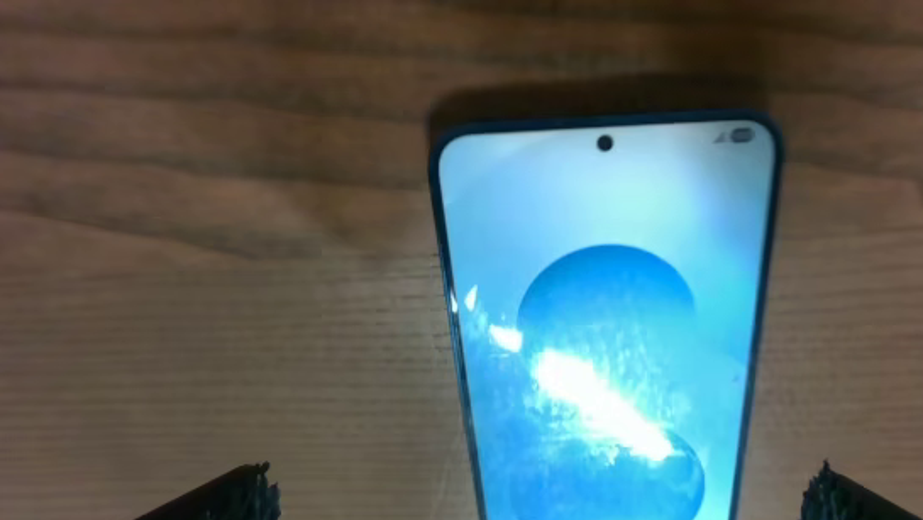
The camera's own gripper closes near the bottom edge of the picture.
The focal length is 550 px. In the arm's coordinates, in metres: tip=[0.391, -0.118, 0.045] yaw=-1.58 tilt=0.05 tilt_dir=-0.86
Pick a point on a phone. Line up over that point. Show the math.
Phone: pixel (603, 214)
Where the gripper would land: (531, 361)
Gap right in the image ≈ 0.016 m
Gap up in the image ≈ 0.038 m
Image right, in the arm's axes = (cos(yaw), sin(yaw)) = (cos(-1.58), sin(-1.58)) = (-0.009, -1.000)
Image up, in the arm's axes = (-sin(yaw), cos(yaw)) = (1.000, -0.009)
Move = gap right × image right + gap up × image up = 0.016 × (-0.009, -1.000) + 0.038 × (1.000, -0.009) = (0.038, -0.016) m
Goal = tip + move = (0.391, -0.118) + (0.038, -0.016) = (0.429, -0.134) m
Distance to move = √(0.038² + (-0.016)²) = 0.041 m
Lined up before moving (within 0.02 m)? 0.041 ≥ 0.02, so no
